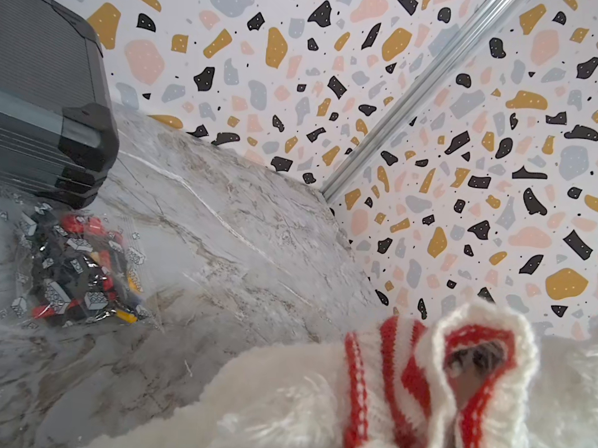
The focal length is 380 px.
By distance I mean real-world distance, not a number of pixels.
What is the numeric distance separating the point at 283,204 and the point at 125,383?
47.9 cm

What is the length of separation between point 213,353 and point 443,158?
0.655 meters

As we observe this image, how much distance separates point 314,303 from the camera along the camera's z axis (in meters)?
0.601

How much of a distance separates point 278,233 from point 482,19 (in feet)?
1.944

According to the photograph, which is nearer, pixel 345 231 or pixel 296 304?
pixel 296 304

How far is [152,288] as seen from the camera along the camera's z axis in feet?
1.358

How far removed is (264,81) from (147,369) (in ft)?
1.718

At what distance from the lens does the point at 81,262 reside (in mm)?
333

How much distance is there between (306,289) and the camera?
2.008 feet

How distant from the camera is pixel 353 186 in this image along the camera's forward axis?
96.4 centimetres

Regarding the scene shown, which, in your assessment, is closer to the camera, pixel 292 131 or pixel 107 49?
pixel 107 49

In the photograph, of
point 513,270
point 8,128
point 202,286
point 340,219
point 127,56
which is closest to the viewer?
point 8,128

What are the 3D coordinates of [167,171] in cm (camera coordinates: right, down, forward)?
(-18.3, -6.4, 57.3)

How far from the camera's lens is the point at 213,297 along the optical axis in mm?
464

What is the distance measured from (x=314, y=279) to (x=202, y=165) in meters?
0.252

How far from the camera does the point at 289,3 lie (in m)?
0.645

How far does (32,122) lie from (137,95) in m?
0.335

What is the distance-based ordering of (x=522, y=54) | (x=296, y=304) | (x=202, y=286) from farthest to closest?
(x=522, y=54), (x=296, y=304), (x=202, y=286)

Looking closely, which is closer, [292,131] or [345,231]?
[292,131]

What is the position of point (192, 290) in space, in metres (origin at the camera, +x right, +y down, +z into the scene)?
(-0.122, 0.076, 0.448)

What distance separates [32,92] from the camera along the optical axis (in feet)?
1.129

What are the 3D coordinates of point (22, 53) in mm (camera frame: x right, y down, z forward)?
(-234, -133, 371)

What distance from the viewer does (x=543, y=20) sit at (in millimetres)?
760
